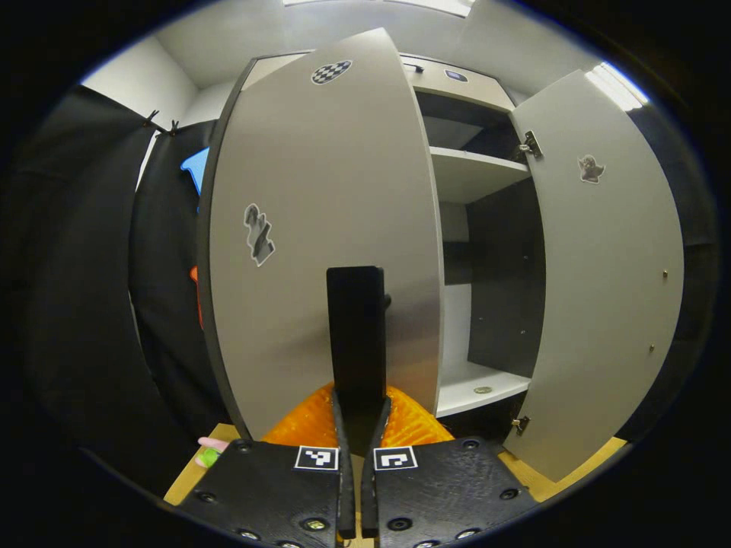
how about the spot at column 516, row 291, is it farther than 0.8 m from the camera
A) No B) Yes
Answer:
A) No
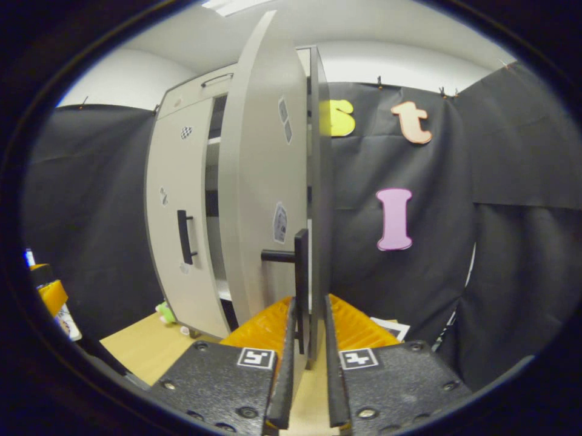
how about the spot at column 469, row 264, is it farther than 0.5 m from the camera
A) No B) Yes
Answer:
B) Yes
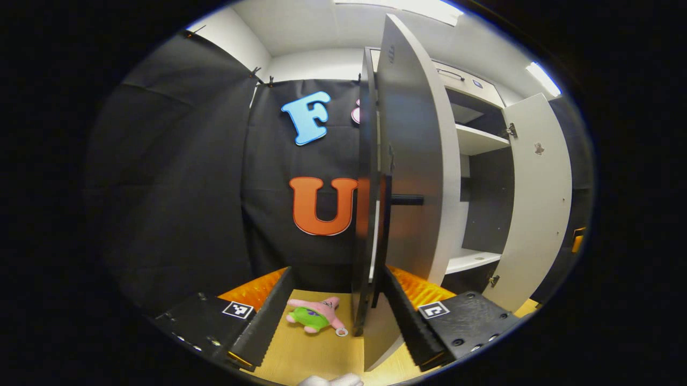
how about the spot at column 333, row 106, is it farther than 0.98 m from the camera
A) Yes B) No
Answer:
B) No
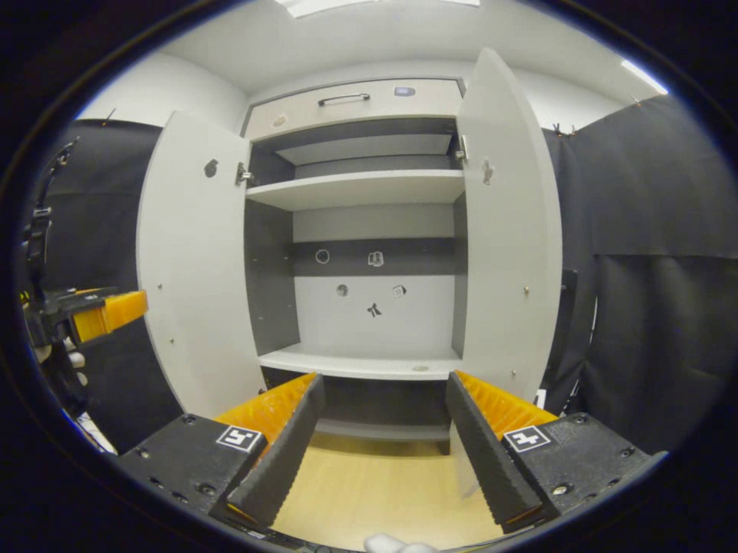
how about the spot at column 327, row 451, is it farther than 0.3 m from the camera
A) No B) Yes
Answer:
B) Yes
